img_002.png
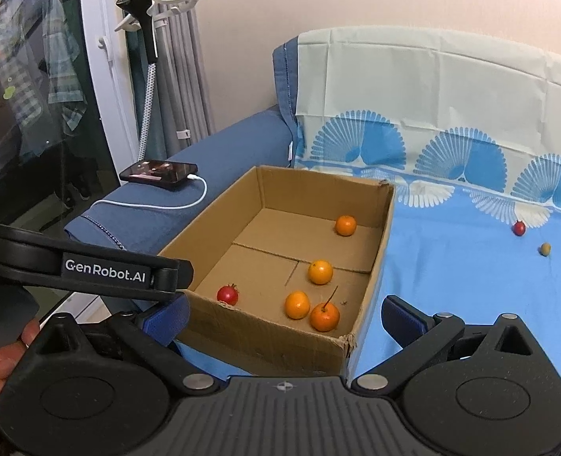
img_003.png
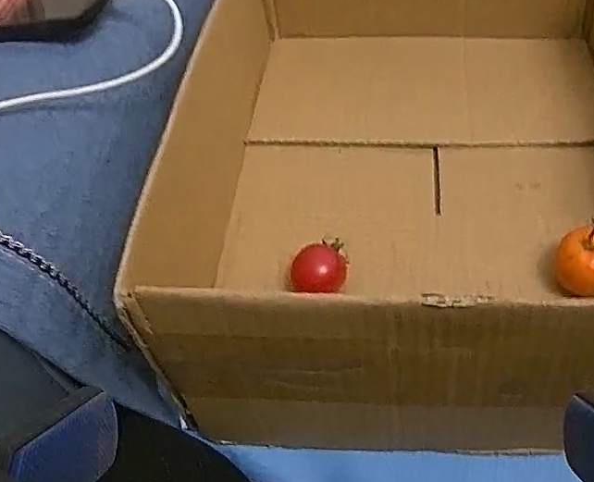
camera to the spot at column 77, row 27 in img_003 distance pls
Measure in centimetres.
37 cm
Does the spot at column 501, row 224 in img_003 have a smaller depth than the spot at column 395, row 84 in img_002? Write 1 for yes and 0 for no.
1
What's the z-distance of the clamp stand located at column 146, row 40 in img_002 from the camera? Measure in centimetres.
70 cm
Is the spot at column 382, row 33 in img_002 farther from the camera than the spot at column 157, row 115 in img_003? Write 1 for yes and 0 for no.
1
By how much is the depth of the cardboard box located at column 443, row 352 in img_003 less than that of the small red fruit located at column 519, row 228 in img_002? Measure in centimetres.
22 cm
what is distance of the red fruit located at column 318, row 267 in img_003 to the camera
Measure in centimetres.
38 cm
